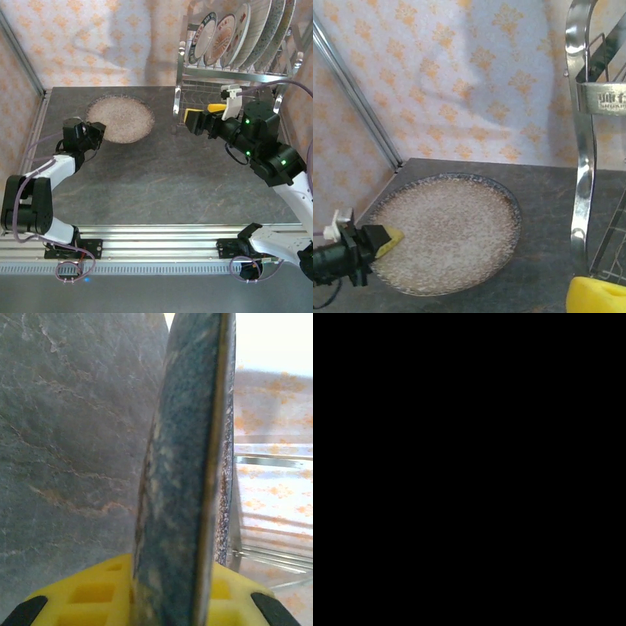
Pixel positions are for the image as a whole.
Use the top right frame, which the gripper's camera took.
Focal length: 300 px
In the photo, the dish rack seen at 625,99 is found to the right of the gripper.
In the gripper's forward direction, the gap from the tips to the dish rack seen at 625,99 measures 0.164 m.
